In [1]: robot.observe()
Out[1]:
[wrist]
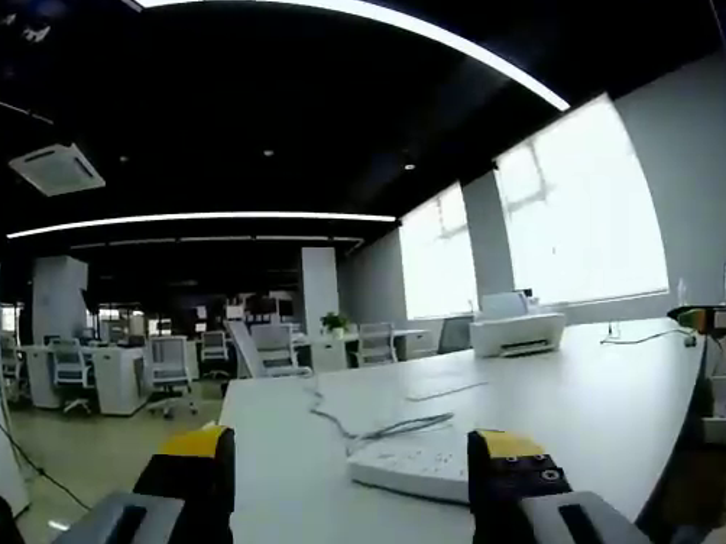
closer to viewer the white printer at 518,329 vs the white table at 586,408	white table
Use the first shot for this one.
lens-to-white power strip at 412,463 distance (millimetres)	296
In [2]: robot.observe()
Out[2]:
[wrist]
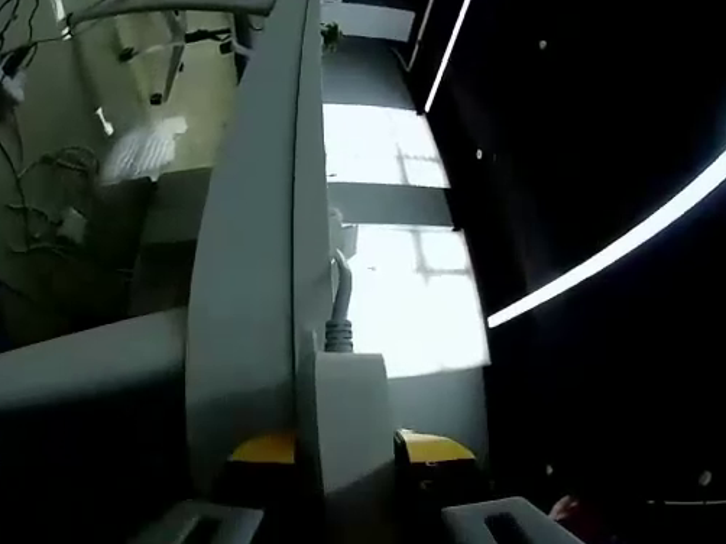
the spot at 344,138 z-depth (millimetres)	4219
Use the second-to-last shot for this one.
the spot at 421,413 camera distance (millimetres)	586
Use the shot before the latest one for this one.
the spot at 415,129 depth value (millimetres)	3008
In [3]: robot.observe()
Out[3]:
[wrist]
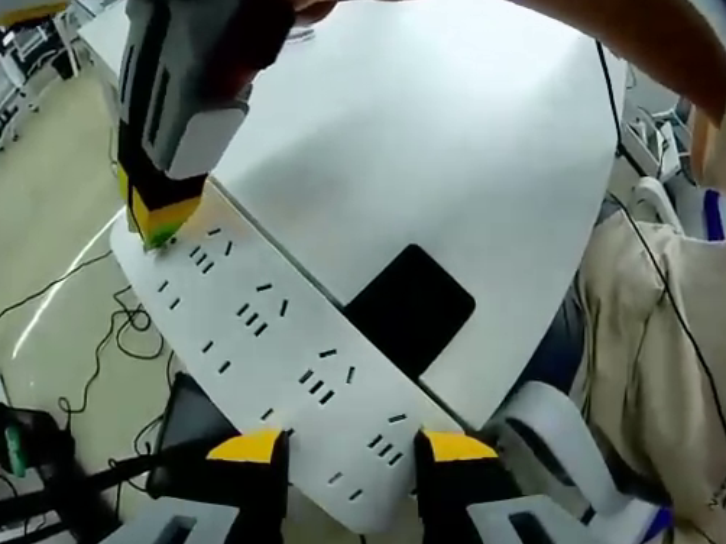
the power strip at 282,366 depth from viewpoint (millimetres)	124
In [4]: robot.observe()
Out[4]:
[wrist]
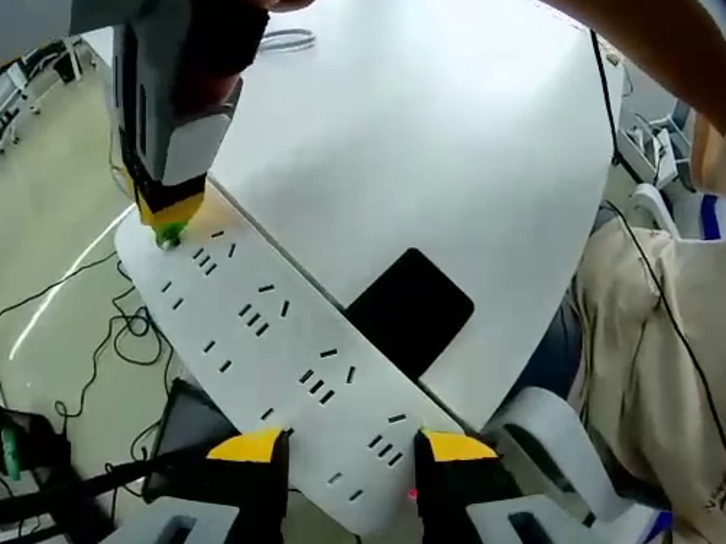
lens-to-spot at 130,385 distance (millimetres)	727
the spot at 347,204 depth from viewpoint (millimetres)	174
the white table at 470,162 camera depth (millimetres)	203
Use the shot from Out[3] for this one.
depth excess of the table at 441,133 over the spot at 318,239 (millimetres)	41
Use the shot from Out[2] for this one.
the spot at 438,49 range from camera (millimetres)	4033
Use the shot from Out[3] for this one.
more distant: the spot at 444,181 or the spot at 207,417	spot at 207,417
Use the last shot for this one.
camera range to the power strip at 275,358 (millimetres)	127
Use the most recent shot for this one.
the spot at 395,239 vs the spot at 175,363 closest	spot at 395,239
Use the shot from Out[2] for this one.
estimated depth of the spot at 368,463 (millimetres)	88
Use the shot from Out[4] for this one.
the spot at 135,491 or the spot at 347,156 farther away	spot at 135,491
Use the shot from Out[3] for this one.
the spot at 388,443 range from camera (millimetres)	117
